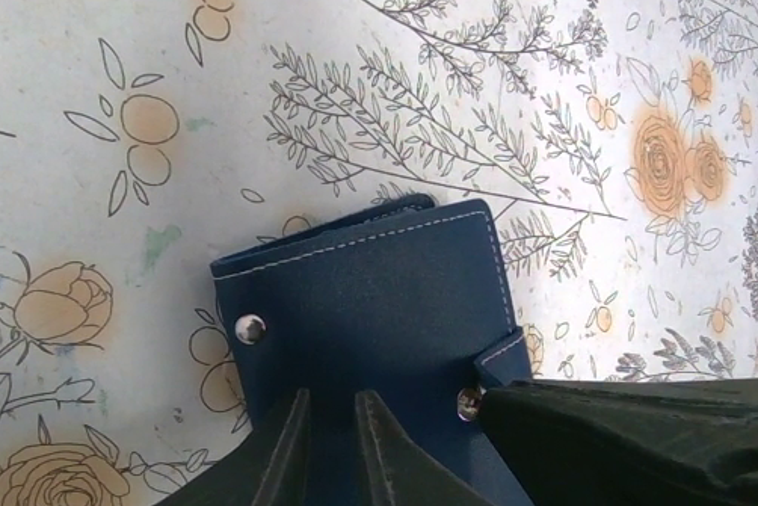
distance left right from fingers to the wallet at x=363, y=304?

Right by 7mm

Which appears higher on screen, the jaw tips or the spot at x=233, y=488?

The jaw tips

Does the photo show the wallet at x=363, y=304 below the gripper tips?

No

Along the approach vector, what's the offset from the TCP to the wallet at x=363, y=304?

21mm

